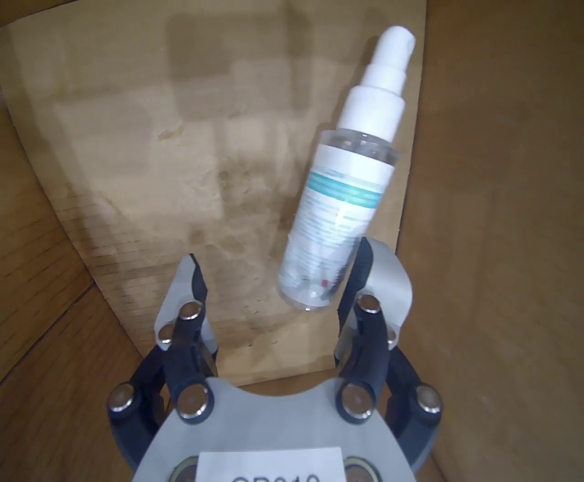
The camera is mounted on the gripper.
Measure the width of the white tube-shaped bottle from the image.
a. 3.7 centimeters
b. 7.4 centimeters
a
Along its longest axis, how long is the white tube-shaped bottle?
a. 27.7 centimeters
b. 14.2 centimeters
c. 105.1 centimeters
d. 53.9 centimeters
b
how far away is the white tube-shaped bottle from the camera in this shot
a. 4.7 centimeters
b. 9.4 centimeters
b
